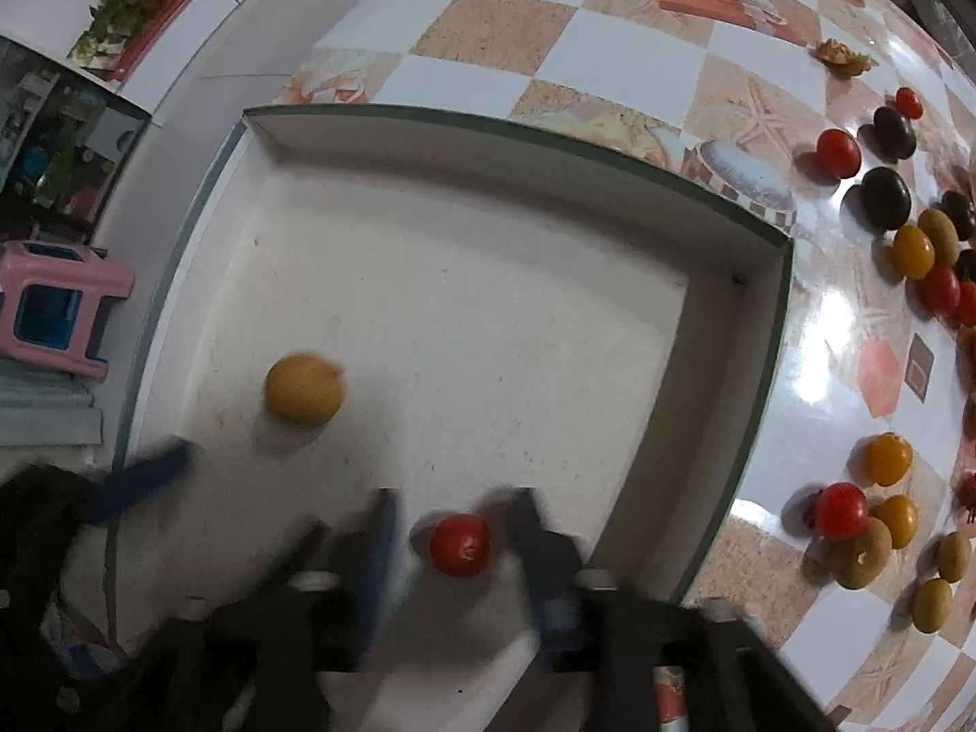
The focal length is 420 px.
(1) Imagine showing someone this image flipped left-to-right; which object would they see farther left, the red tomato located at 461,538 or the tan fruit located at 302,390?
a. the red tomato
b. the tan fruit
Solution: a. the red tomato
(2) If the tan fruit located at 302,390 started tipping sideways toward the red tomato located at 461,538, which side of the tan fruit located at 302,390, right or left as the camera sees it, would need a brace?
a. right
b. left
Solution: a. right
